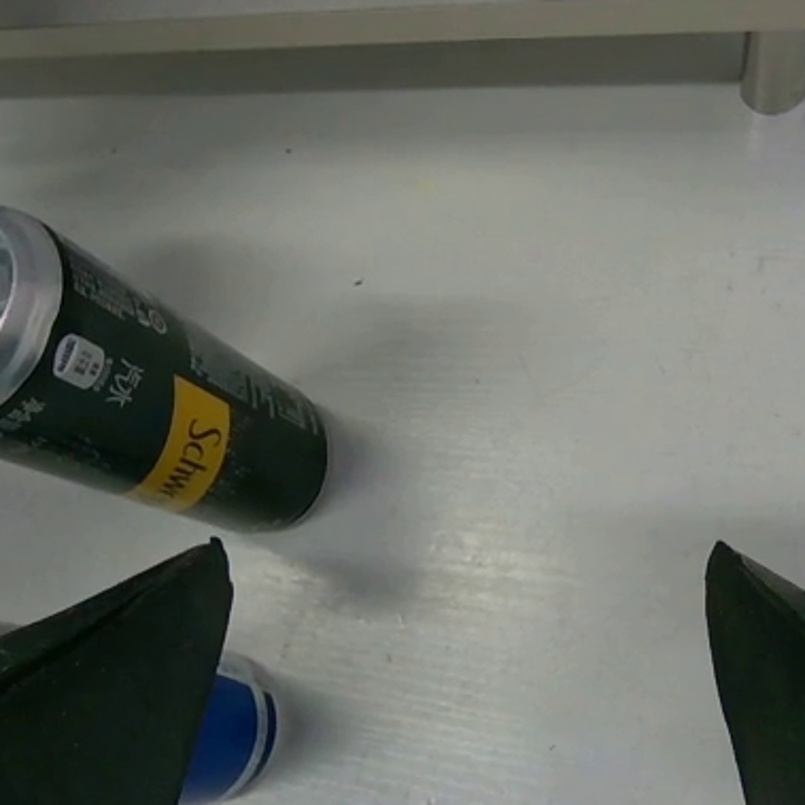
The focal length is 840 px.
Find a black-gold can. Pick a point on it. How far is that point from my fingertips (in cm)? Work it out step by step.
Where the fingertips would meet: at (463, 571), depth ≈ 14.9 cm
Black-gold can: at (1, 343), depth ≈ 17.6 cm
Ahead = object depth - fingertip depth = 17.6 - 14.9 = 2.7 cm
Right of the fingertips ≈ -9.9 cm
Down from the fingertips ≈ -4.5 cm
Total distance = √(ahead² + right² + down²) = √(2.7² + (-9.9)² + (-4.5)²) = 11.2 cm
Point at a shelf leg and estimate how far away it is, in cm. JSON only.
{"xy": [776, 79], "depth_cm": 29.7}
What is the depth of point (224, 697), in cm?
25.9
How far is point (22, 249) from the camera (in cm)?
18.2
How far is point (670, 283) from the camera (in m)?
0.303
